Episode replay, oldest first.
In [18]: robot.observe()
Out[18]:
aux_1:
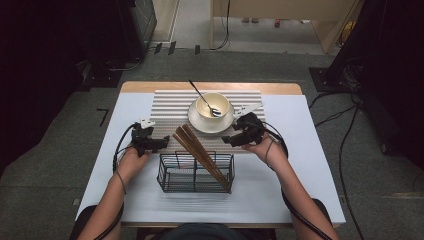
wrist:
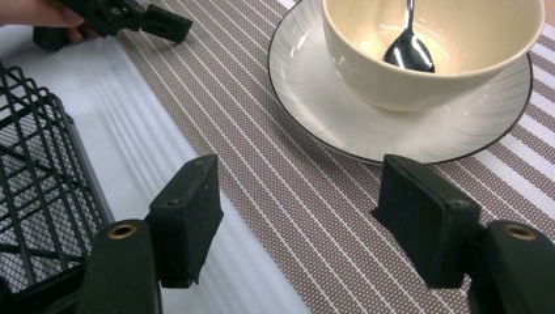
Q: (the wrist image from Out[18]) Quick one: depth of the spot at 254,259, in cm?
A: Depth: 18 cm.
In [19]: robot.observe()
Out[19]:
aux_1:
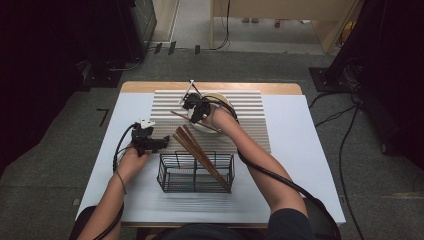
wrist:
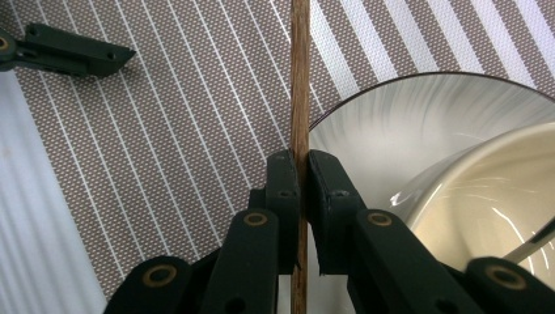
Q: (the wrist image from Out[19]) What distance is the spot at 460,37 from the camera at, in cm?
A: I'd say 16 cm.
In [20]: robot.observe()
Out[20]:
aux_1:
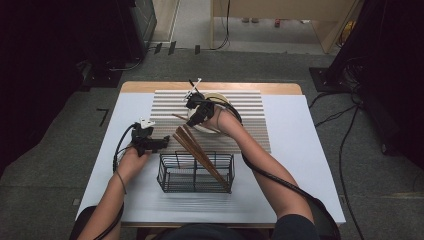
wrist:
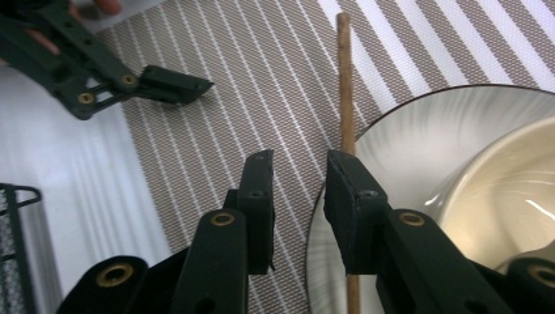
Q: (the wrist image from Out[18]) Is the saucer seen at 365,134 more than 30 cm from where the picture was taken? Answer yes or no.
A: No
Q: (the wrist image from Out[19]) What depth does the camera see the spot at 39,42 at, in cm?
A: It's 11 cm away.
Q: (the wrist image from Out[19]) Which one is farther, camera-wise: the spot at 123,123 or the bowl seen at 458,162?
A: The spot at 123,123 is further.
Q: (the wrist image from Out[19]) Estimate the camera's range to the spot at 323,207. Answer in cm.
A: That's 8 cm.
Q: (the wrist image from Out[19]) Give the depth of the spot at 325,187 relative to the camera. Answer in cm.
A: Its depth is about 8 cm.
